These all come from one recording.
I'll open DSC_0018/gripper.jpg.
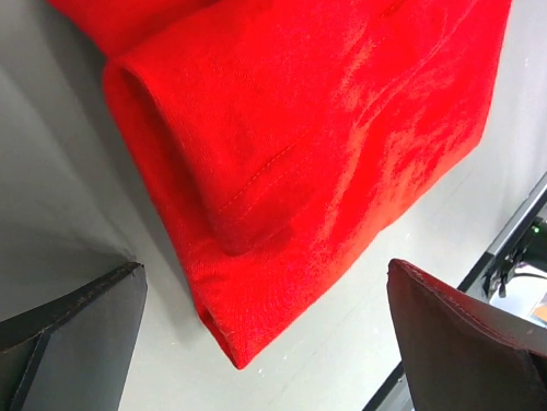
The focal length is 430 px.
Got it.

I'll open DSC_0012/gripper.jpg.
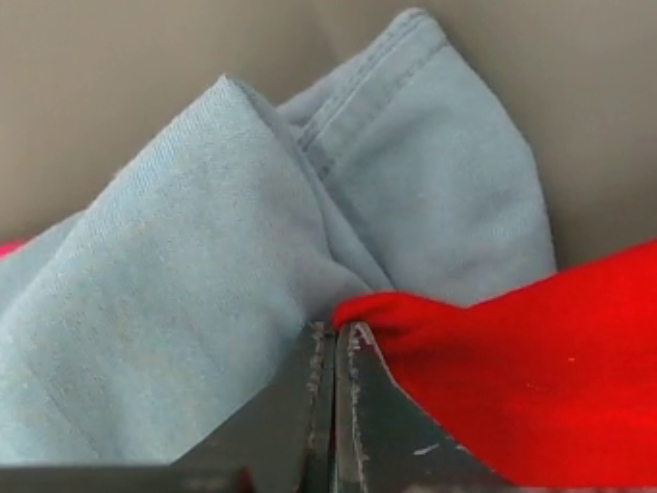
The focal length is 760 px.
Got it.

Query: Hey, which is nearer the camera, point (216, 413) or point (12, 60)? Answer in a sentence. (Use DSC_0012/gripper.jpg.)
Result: Measured from the camera, the closer of point (216, 413) and point (12, 60) is point (216, 413).
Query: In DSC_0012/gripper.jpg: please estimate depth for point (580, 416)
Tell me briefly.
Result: In camera coordinates, point (580, 416) has a depth of 5.2 inches.
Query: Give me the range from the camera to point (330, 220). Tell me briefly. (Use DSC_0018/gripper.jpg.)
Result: The z-distance from the camera to point (330, 220) is 6.9 inches.
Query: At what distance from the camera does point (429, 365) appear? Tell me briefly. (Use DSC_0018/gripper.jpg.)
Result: Point (429, 365) appears at a camera distance of 4.4 inches.
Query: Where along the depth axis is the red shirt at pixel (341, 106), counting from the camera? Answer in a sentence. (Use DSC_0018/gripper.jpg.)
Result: The depth of the red shirt at pixel (341, 106) is 5.4 inches.
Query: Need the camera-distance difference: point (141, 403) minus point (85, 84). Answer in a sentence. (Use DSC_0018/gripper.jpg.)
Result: The camera's distance to point (141, 403) is greater than its distance to point (85, 84) by 2.7 inches.
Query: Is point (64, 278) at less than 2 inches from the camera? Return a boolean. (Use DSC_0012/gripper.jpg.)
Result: False
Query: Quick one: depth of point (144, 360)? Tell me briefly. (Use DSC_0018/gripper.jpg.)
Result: Point (144, 360) has a depth from the camera of 6.7 inches.
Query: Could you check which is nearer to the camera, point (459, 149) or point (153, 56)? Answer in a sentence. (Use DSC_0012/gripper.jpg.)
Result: Comparing point (459, 149) and point (153, 56), the smaller distance from the camera belongs to point (459, 149).
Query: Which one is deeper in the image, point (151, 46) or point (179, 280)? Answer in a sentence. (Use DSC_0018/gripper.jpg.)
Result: Given point (179, 280) and point (151, 46), the farther one from the lens is point (179, 280).
